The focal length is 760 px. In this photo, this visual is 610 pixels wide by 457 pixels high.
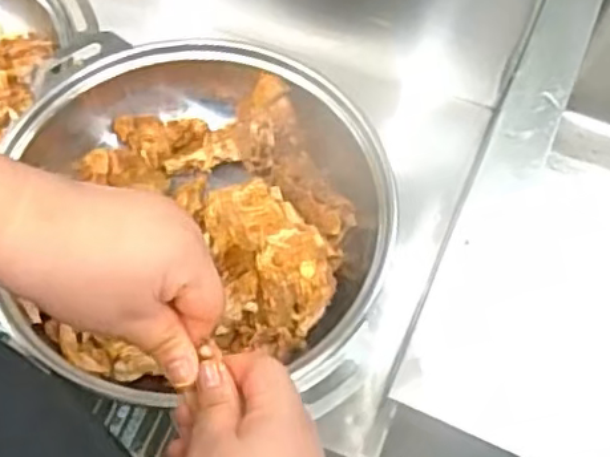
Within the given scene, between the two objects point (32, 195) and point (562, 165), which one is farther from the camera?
point (562, 165)

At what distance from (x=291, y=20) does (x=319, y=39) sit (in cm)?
3.4

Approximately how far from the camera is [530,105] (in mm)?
686

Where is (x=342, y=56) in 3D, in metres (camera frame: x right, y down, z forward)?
(0.038, -0.176, 0.777)

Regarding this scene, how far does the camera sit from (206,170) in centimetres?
67.7

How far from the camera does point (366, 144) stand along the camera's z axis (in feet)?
2.035

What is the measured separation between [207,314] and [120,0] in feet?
1.683

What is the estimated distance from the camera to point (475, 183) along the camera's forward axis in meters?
0.671

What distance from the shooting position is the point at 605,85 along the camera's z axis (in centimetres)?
91.8

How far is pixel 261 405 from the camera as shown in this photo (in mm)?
393

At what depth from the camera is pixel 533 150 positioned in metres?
0.668

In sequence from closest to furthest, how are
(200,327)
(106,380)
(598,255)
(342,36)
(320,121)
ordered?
(200,327)
(106,380)
(320,121)
(342,36)
(598,255)

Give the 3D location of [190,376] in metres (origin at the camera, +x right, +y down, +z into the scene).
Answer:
(-0.063, 0.081, 0.413)

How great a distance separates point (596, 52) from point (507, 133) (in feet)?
0.900

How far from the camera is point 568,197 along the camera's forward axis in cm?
93.4

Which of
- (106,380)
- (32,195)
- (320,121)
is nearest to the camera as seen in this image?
(32,195)

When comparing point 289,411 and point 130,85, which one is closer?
point 289,411

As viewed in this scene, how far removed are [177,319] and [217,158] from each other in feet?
0.930

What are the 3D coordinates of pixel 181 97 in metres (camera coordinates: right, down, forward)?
(-0.114, -0.121, 0.696)

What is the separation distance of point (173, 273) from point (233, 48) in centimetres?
33.3

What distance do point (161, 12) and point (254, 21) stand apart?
4.25 inches

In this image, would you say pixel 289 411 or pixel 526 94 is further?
pixel 526 94

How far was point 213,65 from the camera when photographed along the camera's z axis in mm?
675
